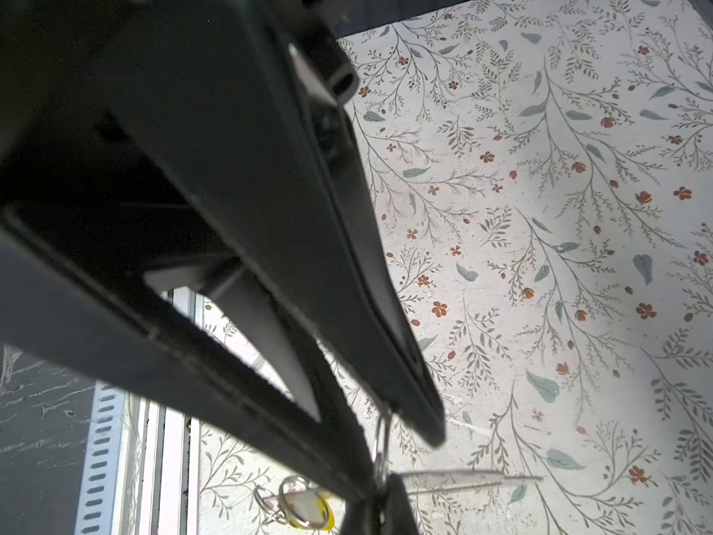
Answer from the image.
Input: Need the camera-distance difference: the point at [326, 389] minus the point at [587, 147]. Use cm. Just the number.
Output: -34.3
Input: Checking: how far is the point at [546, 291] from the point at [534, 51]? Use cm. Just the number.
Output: 34.1
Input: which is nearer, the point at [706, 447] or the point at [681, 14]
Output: point at [706, 447]
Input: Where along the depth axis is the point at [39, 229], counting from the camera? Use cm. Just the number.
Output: 5.8
